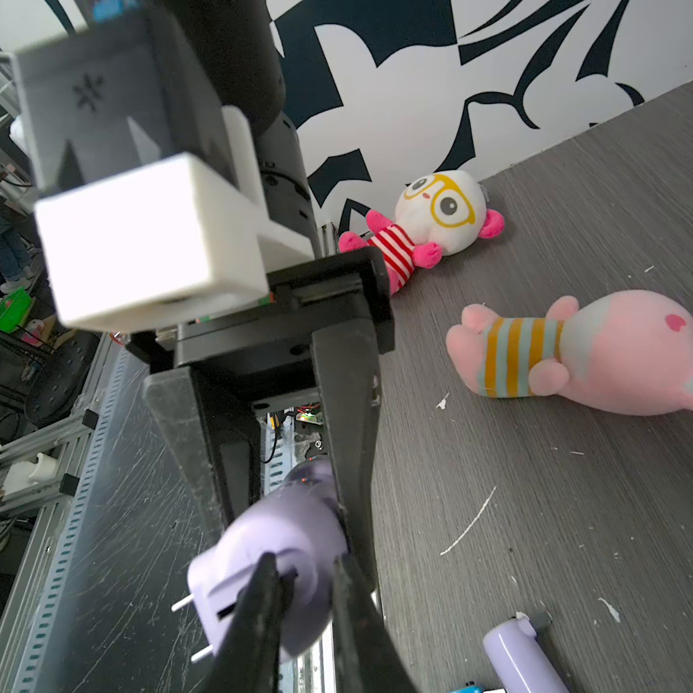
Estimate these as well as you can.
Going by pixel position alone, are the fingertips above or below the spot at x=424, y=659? above
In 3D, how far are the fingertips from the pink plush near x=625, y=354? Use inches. 12.2 inches
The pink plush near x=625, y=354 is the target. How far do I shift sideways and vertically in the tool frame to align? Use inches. right: 9.2 inches / down: 1.8 inches
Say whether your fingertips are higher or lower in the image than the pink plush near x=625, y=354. lower
